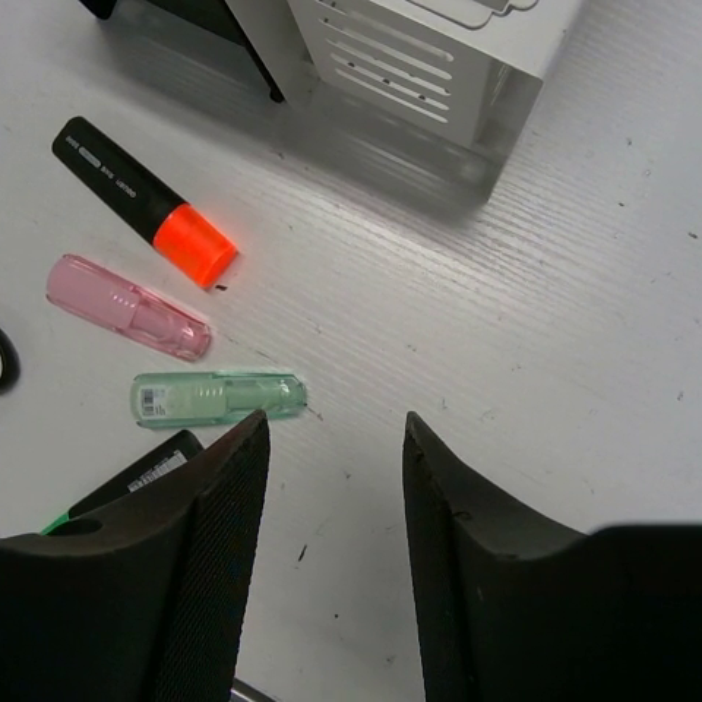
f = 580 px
What does the orange-capped black marker measure lengthwise?
I'd say 106 mm.
How wide do my fingers need to spread to hold the orange-capped black marker?
About 25 mm, judging by the image.
Tell me how far into the scene the orange-capped black marker sits, measured from the camera.
Depth: 270 mm.
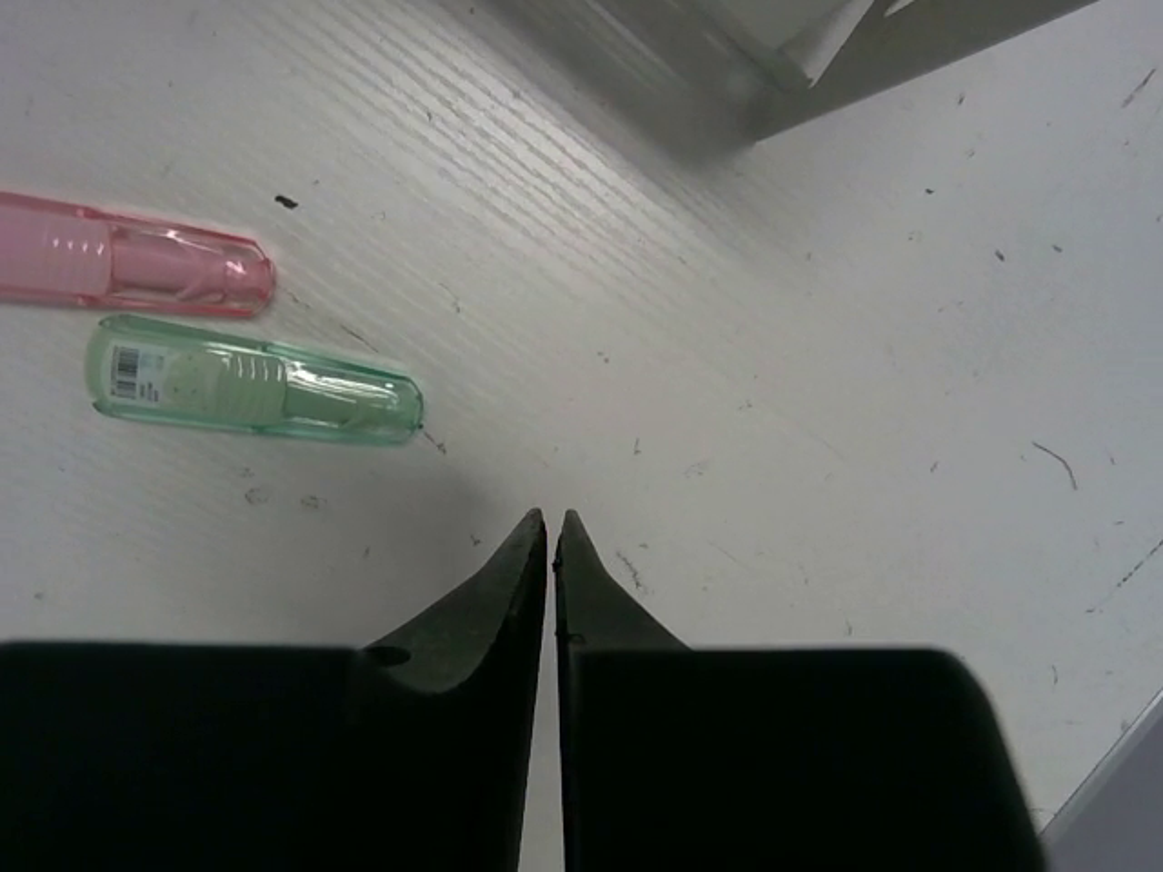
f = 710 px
How wide do my fingers need to spread to hold the green marker at (151, 371)?
About 24 mm, judging by the image.
Tell me how far into the scene the pink marker at (66, 255) sits, measured from the camera.
Depth: 177 mm.
